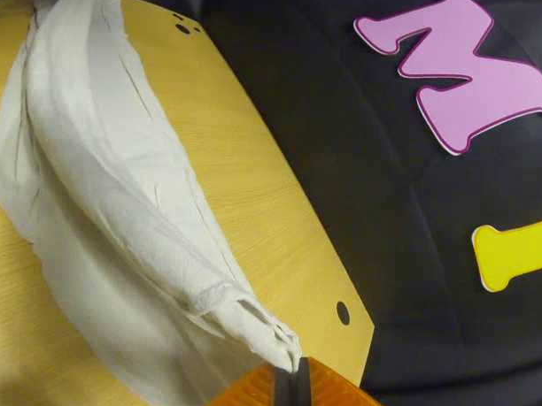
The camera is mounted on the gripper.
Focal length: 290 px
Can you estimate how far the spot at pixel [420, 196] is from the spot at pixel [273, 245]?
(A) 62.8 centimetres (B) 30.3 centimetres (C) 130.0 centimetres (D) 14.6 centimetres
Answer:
(B) 30.3 centimetres
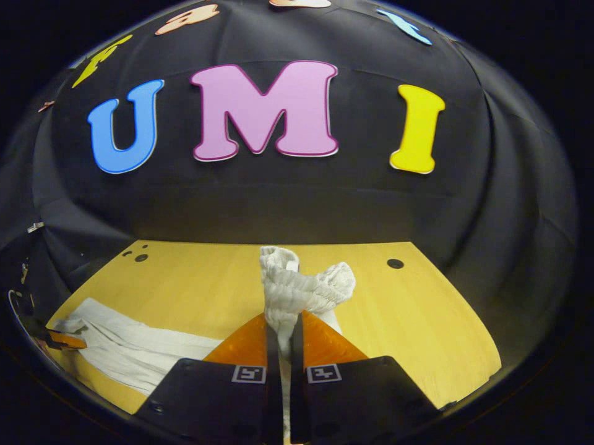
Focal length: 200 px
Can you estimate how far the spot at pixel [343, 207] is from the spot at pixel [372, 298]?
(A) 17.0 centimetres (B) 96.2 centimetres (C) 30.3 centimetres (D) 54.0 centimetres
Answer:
(C) 30.3 centimetres
